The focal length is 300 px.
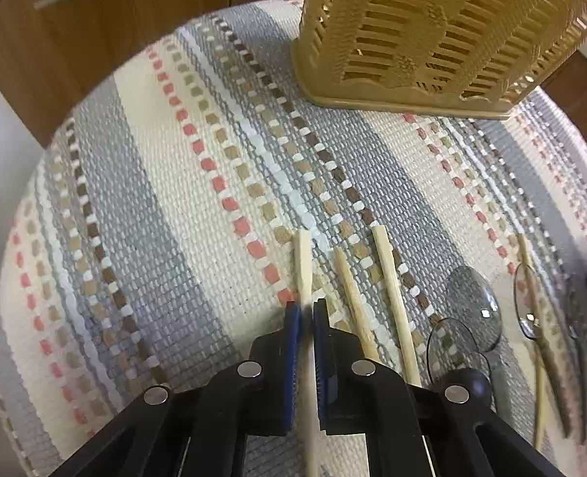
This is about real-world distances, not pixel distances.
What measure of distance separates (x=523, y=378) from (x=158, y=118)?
0.28 metres

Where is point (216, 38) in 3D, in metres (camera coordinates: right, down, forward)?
(-0.057, -0.144, 0.176)

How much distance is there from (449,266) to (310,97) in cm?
12.5

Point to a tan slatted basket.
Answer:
[429, 12]

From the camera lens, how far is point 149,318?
0.401 feet

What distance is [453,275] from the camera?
0.15 m

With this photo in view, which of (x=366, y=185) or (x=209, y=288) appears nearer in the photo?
(x=209, y=288)

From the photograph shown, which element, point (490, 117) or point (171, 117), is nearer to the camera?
point (171, 117)

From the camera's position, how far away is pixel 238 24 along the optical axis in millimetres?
184

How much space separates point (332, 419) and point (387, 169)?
0.442 feet

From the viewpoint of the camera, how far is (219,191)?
143 mm

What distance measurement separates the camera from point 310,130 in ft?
0.53

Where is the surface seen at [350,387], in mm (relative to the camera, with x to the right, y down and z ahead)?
(15, 40, 72)

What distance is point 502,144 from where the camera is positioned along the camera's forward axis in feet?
0.60

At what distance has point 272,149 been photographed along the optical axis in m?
0.15

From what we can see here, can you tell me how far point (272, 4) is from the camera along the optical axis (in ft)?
0.65

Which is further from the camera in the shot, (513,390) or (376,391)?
(513,390)

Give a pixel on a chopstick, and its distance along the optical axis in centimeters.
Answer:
(304, 266), 13.7 centimeters

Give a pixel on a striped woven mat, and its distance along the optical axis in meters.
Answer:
[151,187], 0.140 meters

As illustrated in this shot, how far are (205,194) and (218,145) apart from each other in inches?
1.17
